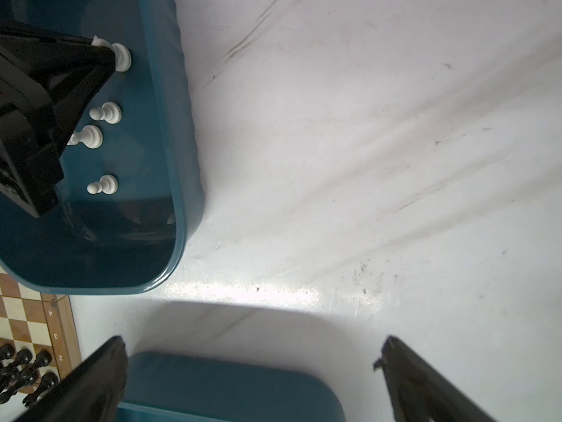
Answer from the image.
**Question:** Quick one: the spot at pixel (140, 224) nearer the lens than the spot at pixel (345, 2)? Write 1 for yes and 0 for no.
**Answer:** 0

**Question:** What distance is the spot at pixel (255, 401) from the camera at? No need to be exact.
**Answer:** 8 in.

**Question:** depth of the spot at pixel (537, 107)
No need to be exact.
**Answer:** 7 in.

